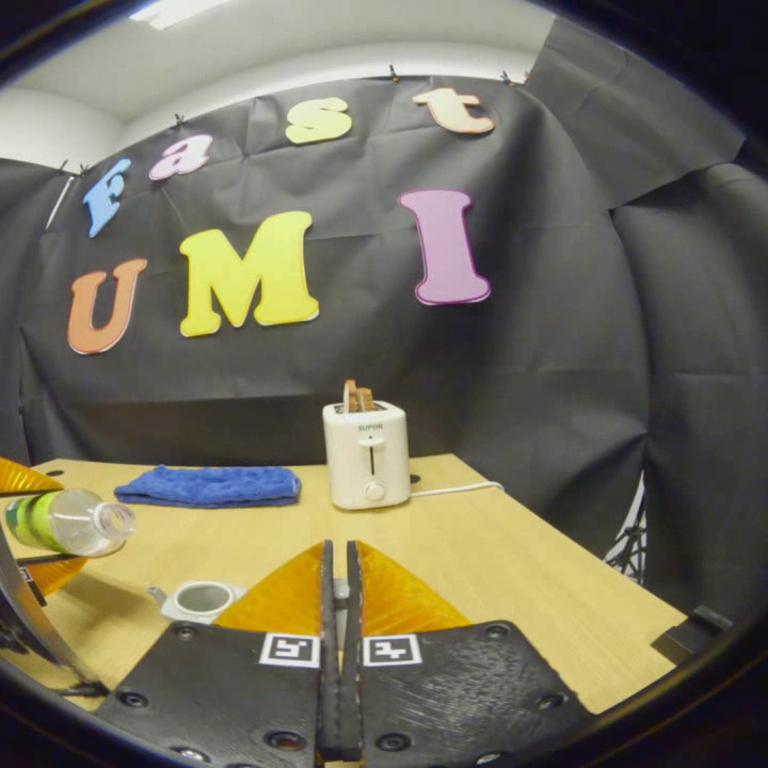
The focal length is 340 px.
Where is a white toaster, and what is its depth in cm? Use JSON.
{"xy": [366, 453], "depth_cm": 49.8}
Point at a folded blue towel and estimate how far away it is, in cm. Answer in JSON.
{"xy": [208, 485], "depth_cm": 57.5}
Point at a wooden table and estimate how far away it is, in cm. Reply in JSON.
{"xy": [512, 577], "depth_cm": 27.3}
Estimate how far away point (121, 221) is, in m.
0.817
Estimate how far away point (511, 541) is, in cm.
35.0
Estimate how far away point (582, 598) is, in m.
0.200
